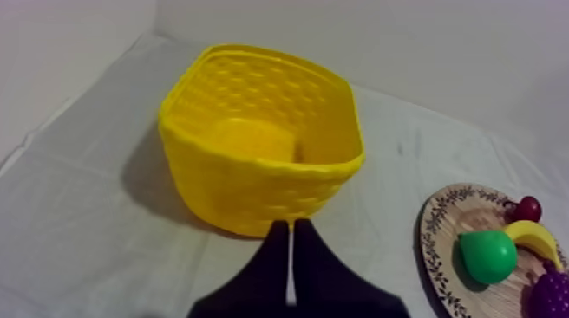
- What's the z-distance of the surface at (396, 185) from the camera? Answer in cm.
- ~46.1 centimetres
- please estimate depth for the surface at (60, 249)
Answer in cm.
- ~26.2 centimetres
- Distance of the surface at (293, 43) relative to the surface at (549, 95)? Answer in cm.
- ~62.9 centimetres
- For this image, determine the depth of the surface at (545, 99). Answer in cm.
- ~62.0 centimetres
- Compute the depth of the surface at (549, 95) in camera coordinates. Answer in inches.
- ~24.1 inches
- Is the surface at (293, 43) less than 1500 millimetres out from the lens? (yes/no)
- yes
